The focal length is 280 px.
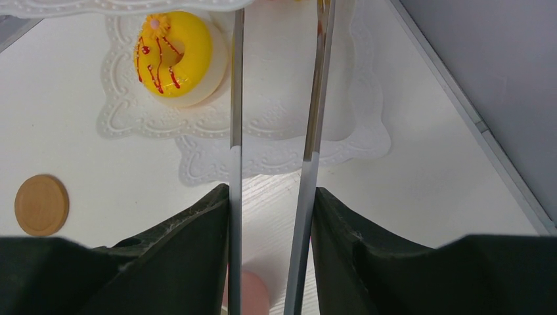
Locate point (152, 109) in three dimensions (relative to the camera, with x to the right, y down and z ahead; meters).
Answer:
(-0.098, -0.037, 0.223)

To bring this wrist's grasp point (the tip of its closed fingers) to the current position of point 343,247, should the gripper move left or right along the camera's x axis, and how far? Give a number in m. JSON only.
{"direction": "right", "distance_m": 0.021}

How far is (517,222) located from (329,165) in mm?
198

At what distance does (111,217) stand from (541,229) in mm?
508

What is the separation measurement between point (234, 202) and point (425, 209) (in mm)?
254

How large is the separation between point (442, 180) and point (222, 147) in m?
0.252

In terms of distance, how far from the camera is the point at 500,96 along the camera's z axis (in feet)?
0.965

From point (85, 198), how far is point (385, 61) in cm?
43.5

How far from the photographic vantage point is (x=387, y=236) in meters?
0.083

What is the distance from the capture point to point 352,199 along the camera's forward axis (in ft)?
1.051

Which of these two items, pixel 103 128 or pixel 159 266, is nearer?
pixel 159 266

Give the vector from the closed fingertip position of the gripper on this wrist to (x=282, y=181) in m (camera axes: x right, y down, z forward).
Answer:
(0.010, 0.012, 0.190)

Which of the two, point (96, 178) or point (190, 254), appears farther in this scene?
point (96, 178)

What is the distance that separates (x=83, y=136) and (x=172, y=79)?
0.959 ft

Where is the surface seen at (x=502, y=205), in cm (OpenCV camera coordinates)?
(23.3, 5.1, 28.9)

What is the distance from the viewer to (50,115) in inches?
16.36

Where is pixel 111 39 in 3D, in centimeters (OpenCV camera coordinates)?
(-13.3, -9.4, 22.6)

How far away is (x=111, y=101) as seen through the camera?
223mm

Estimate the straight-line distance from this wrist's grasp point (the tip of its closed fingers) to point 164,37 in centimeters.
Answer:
13.6

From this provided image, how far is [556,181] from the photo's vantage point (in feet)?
0.930

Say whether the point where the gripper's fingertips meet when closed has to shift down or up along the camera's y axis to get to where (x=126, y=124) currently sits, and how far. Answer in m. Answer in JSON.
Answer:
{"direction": "up", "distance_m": 0.043}

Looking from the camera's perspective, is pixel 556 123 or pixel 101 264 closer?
pixel 101 264

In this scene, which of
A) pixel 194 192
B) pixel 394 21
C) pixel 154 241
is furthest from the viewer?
pixel 194 192

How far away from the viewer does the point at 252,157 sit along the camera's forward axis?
34.0 centimetres

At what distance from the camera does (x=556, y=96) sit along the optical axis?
0.243 meters

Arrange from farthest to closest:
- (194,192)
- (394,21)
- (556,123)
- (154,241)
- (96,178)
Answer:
(96,178) → (194,192) → (394,21) → (556,123) → (154,241)

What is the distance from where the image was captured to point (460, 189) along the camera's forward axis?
11.72 inches
